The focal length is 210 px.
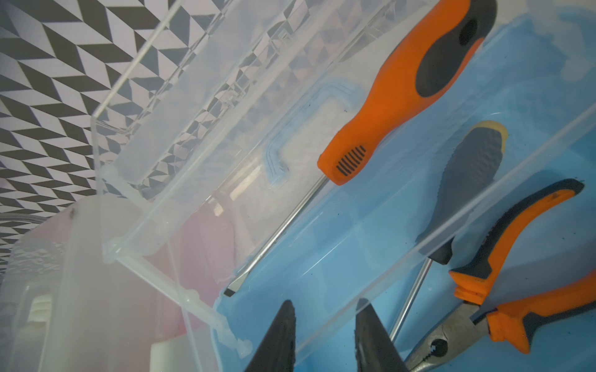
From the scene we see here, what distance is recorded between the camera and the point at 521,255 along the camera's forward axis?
0.130 m

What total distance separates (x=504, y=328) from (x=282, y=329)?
0.461 feet

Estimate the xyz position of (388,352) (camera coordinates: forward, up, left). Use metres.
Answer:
(0.063, -0.046, -0.026)

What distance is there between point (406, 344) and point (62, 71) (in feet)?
1.225

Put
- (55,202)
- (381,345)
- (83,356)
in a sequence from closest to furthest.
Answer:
(381,345), (83,356), (55,202)

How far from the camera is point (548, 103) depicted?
103 millimetres

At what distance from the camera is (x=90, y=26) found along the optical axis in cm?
18.2

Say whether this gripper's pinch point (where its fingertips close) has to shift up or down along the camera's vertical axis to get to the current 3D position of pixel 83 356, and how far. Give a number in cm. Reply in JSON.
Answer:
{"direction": "down", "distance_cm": 3.9}

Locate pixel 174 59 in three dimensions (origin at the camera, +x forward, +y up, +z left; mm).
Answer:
(225, 132, 139)

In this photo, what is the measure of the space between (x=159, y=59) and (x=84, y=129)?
13.4cm

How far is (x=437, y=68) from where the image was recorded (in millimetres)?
87

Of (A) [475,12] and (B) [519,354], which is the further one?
(B) [519,354]

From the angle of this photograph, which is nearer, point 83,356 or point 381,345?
point 381,345

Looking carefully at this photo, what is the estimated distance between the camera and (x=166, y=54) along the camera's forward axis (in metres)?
0.218

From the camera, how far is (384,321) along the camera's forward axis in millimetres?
121

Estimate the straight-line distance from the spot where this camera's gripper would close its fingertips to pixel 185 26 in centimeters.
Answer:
25.8

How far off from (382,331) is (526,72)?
14.0 cm

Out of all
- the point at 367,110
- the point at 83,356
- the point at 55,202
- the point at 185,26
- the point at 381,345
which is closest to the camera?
the point at 381,345

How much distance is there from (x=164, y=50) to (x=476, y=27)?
261mm

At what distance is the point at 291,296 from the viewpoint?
0.458 ft

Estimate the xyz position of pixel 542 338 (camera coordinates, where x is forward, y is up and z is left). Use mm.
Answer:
(121, -81, -139)

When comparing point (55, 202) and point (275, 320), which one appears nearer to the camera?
point (275, 320)

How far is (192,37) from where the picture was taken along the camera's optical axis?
0.215 metres

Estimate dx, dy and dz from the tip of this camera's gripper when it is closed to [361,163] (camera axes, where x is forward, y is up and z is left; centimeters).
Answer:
(1.4, 6.4, -2.6)

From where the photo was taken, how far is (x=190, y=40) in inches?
8.53

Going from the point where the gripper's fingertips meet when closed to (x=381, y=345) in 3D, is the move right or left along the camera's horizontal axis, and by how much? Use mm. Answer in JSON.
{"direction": "right", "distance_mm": 19}
